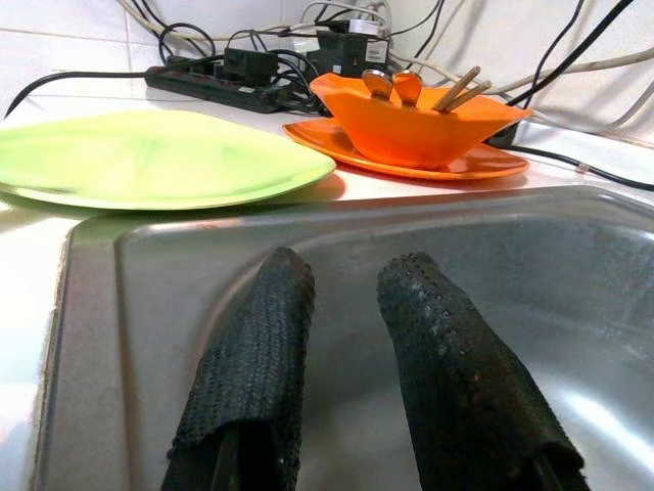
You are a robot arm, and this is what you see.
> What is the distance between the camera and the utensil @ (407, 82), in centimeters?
I'd estimate 28.1 centimeters.
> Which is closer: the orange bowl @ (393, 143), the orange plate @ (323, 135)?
The orange bowl is the nearer one.
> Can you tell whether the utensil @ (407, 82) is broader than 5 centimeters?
No
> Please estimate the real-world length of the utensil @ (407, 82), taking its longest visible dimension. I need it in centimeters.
I'd put the utensil @ (407, 82) at 2.6 centimeters.
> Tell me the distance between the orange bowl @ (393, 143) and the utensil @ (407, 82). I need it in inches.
Close to 2.2 inches.
